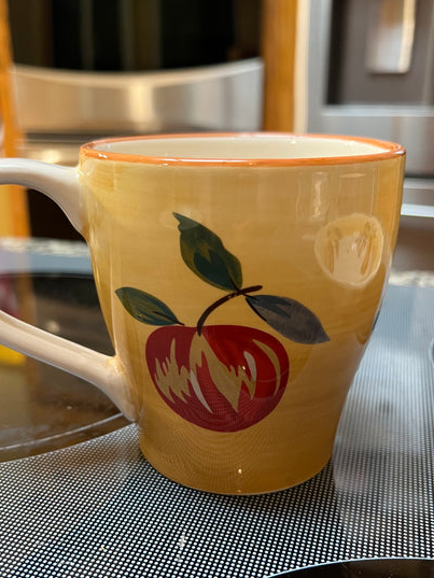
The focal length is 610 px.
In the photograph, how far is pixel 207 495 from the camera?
0.28 m

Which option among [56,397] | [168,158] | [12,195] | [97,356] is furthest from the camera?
[12,195]

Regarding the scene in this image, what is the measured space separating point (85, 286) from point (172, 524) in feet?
1.05

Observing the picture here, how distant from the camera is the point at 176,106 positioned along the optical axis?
1238mm

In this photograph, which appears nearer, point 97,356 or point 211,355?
point 211,355

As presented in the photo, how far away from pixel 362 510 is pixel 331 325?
0.28 ft

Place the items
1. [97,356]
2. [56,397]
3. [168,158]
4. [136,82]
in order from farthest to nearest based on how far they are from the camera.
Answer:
[136,82] > [56,397] > [97,356] > [168,158]

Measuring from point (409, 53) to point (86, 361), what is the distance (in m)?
0.97

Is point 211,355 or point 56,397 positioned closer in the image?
point 211,355

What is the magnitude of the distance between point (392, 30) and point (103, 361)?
0.96m

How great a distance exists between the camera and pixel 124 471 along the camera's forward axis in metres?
0.30

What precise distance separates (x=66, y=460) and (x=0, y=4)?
4.38ft

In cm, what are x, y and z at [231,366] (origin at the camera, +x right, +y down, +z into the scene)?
(1, 3, 26)

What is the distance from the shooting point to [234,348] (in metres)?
0.26

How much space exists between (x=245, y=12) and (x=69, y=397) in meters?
0.98

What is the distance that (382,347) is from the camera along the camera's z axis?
1.45 ft

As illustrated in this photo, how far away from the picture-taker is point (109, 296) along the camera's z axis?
0.28 m

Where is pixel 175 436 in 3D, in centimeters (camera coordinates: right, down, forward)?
(-2, 7, 28)

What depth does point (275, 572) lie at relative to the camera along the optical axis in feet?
0.76

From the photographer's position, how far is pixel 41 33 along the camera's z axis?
1301mm

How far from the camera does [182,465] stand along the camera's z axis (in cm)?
29

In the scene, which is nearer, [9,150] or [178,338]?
[178,338]

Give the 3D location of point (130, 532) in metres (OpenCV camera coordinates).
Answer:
(-0.04, 0.10, 0.25)
